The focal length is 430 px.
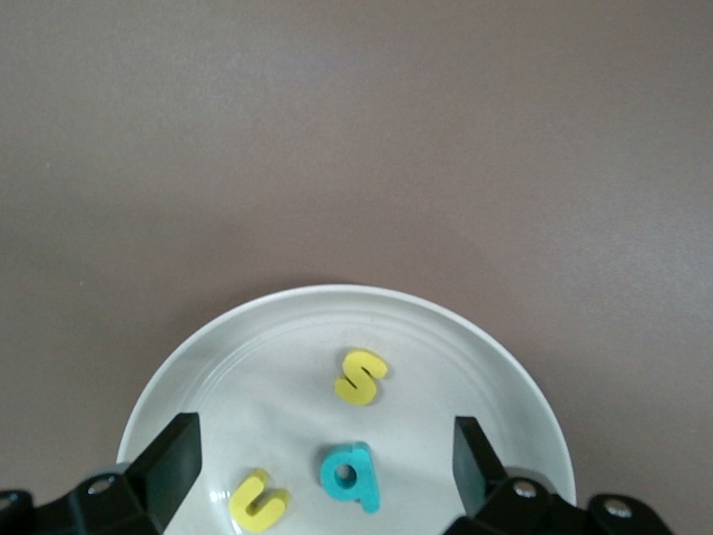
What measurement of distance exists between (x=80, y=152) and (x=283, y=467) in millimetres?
177

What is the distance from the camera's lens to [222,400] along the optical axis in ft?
0.658

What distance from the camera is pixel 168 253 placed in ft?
0.665

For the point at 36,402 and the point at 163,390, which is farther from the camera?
the point at 36,402

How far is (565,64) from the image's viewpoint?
0.190 metres

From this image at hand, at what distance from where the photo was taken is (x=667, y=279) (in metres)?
0.195

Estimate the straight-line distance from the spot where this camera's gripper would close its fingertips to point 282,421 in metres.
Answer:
0.047

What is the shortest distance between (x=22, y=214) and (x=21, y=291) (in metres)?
0.037

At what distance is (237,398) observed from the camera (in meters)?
0.201

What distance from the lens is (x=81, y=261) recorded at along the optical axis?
20.4 centimetres

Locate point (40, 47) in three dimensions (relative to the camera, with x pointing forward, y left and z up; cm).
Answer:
(19.7, 14.7, 10.2)

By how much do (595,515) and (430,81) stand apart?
171mm

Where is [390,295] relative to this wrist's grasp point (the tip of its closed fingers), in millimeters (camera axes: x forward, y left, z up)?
(12, -23, 49)

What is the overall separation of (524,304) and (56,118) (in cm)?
23.4

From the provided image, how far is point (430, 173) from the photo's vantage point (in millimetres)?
195

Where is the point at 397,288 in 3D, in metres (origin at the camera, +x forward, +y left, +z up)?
(0.200, -0.017, -0.009)

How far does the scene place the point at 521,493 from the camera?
4.03 inches

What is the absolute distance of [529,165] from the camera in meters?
0.193

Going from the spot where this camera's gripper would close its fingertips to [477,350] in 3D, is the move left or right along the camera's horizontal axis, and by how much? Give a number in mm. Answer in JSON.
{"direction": "right", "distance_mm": 61}

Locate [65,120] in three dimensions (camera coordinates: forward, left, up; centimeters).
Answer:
(19.9, 13.7, 6.9)

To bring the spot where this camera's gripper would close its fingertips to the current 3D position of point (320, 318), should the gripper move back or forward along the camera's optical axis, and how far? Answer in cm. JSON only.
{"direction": "forward", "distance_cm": 2.8}

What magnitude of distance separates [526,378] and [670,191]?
0.109 metres

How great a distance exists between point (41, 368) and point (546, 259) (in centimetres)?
24.8
